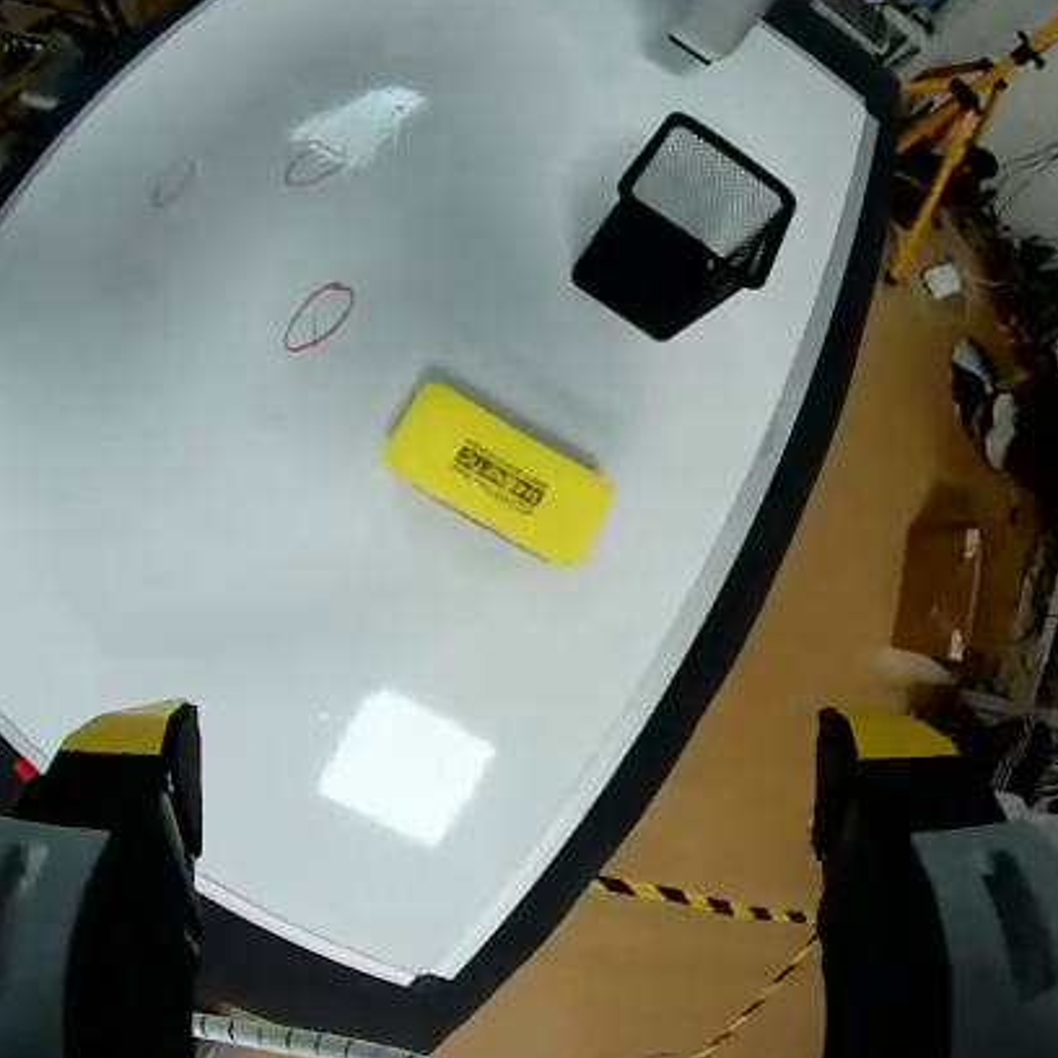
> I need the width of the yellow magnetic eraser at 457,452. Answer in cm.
Around 4.9cm.
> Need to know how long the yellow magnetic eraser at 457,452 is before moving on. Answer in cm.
Around 11.1cm.
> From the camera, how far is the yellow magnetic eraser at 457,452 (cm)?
Around 26.2cm.
